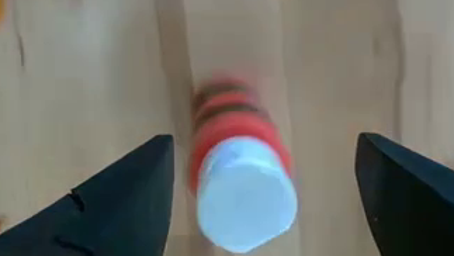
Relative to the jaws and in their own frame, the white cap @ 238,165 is 9mm to the left, 6mm down and 6mm forward.
